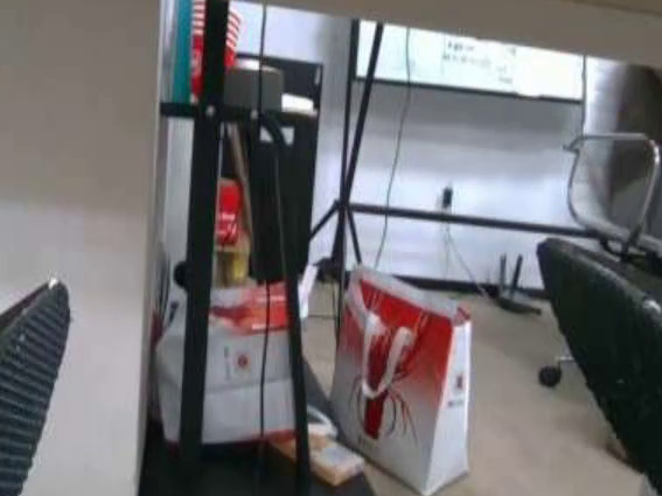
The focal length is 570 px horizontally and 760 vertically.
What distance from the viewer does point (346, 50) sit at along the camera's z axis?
2797 millimetres

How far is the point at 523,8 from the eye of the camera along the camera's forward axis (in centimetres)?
74.0

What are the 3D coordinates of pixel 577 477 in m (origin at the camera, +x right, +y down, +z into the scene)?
(0.576, 0.410, 1.440)

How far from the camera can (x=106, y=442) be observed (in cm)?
80.1

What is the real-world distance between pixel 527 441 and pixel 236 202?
1372 mm

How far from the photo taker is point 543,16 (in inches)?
29.51

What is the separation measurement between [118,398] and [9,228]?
0.782ft

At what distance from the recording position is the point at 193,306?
0.928m

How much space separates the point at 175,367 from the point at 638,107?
1576 millimetres

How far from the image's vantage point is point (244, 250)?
2.551m

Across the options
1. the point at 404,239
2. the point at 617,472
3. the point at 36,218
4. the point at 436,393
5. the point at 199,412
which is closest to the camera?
the point at 36,218

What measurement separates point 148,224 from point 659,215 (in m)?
1.510

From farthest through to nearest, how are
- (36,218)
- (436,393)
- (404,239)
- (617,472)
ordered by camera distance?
(404,239)
(617,472)
(436,393)
(36,218)

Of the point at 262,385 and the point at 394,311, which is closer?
the point at 262,385

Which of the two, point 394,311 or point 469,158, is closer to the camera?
point 394,311

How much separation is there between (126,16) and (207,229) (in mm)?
292

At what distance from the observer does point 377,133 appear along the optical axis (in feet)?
9.698

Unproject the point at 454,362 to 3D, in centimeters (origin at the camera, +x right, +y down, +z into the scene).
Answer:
(24.8, 17.8, 121.7)

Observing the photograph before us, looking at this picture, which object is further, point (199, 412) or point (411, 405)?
point (411, 405)

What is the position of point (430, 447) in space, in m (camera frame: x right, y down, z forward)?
(0.200, 0.313, 1.224)

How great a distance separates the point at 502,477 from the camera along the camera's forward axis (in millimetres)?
1369

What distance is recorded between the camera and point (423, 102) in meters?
2.989

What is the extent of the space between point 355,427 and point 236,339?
1.463 ft
